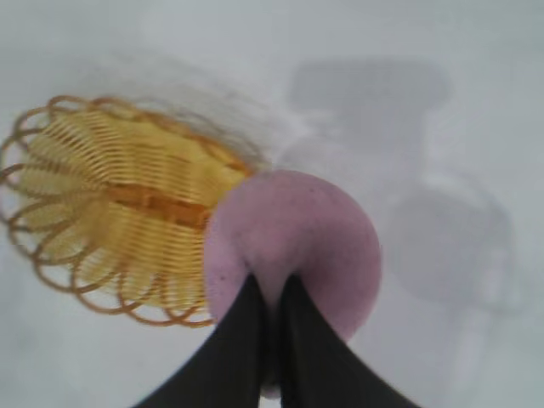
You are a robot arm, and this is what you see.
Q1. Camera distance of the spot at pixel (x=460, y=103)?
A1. Roughly 25.0 centimeters

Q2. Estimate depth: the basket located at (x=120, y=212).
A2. Roughly 28.5 centimeters

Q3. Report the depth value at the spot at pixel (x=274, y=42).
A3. Roughly 26.7 centimeters

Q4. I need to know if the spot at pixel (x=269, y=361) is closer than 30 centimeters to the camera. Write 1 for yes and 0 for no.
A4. 1

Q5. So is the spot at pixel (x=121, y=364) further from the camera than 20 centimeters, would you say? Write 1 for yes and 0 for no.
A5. 1

